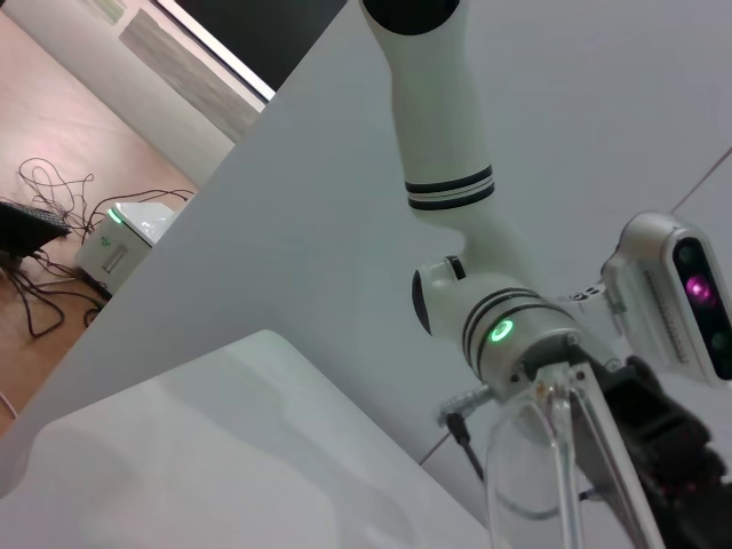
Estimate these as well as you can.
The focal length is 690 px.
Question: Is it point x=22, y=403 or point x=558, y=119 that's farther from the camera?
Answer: Point x=22, y=403.

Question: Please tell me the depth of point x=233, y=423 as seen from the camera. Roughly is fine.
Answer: 0.52 metres.

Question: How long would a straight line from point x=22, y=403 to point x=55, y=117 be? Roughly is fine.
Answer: 1.94 metres.

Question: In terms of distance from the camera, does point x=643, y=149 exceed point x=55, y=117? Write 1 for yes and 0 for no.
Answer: 0

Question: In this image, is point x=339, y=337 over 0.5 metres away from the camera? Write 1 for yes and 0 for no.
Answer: 1

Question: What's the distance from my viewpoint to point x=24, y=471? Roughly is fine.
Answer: 0.34 metres.

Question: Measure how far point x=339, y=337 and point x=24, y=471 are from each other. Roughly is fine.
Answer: 0.43 metres.

